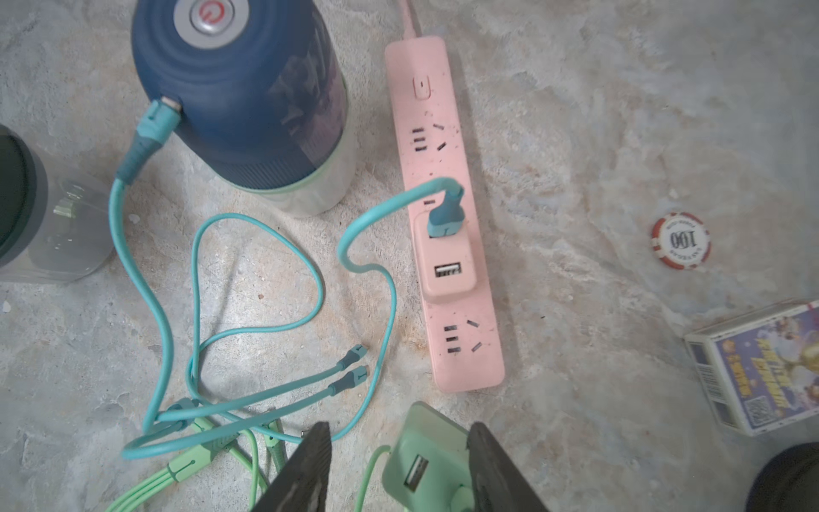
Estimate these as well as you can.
Q1. What is the depth gap between the gripper fingertips and the pink power strip @ x=456, y=295, along the approach direction only?
A1. about 60 mm

Q2. Which direction, left or right, aligns the end effector with the pink power strip @ x=456, y=295?
A2. right

